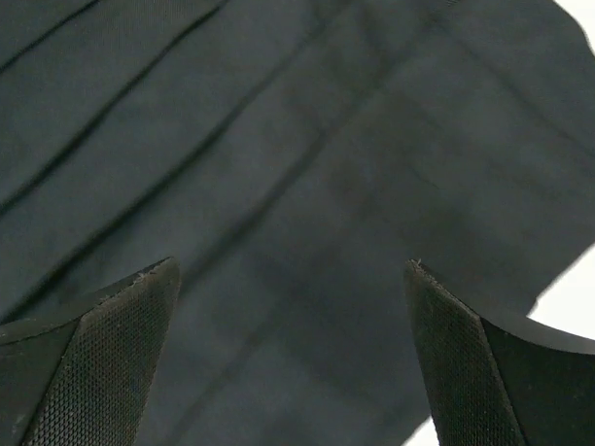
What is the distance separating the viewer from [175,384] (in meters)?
0.25

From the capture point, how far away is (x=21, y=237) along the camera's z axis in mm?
220

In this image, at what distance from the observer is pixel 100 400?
3.72 inches

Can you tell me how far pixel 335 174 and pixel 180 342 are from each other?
5.87 inches

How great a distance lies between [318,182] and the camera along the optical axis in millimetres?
226

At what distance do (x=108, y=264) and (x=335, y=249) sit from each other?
0.453 ft

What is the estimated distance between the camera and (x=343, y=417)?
0.838ft

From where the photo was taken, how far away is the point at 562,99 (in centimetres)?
21.0

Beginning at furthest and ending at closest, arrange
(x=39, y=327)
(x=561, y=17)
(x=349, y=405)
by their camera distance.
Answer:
(x=349, y=405) → (x=561, y=17) → (x=39, y=327)

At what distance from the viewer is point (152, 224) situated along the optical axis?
0.768ft

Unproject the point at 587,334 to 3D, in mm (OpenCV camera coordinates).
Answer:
(191, 73, 245)

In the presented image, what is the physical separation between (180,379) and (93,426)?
17.4 centimetres

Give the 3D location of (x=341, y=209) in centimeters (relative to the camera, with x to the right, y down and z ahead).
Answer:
(2.7, -0.8, 22.9)

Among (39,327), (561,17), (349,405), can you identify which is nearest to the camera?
(39,327)

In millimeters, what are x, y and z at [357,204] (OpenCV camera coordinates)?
(36, -11, 228)

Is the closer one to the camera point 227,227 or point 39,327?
point 39,327

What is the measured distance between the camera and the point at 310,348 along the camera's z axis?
250 mm

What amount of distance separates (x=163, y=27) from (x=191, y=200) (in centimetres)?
9.7

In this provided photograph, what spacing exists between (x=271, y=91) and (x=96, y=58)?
99mm

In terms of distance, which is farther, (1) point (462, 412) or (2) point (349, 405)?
(2) point (349, 405)

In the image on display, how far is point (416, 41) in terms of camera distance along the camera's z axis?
205 millimetres

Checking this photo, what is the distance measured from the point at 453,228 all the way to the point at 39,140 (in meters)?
0.24

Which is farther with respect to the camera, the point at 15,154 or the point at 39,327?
the point at 15,154
